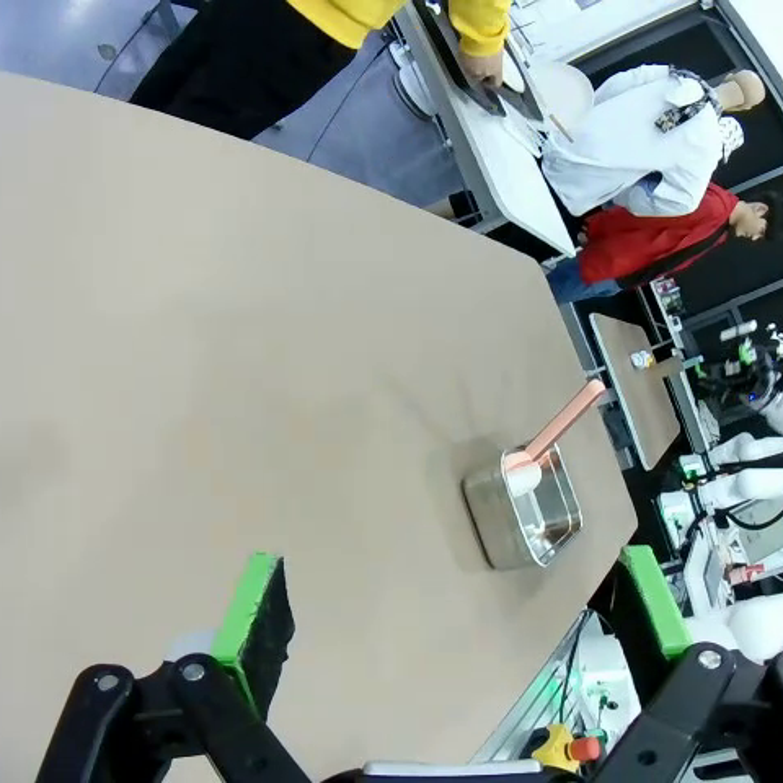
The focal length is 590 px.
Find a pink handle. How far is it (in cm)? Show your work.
Location: (588, 395)
Opposite edges: (529, 457), (601, 382)
Span in pixels = sqrt((601 - 529)^2 + (457 - 382)^2) = 104 px
Physical span: about 11.0 cm
Depth = focal length * physical span / span in pixels = 590 * 11.0 / 104 = 62.4 cm
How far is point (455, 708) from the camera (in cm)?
46.1
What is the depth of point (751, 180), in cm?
350.8
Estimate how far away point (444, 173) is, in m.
3.21
